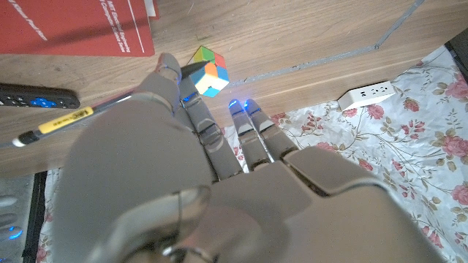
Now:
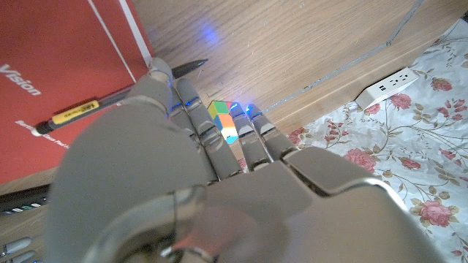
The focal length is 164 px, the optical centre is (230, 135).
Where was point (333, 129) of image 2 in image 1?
[311, 121]
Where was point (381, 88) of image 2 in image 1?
[362, 93]
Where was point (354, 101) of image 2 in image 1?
[336, 100]
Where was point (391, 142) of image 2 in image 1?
[356, 144]
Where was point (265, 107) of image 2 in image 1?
[252, 75]
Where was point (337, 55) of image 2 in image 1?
[328, 41]
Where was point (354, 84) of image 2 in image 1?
[339, 81]
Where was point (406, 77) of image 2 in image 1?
[385, 89]
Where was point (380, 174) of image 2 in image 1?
hidden
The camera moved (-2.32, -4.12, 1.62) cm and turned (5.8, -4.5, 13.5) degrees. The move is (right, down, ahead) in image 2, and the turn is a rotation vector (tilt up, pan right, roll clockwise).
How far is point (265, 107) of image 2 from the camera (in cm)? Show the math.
Same point in image 1: (252, 75)
Lens distortion: small, but non-square pixels can throw off triangulation
Depth by eye ≈ 34.7 cm
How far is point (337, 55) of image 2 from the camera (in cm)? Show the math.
Same point in image 1: (328, 41)
Lens distortion: small, but non-square pixels can throw off triangulation
Depth by eye ≈ 29.5 cm
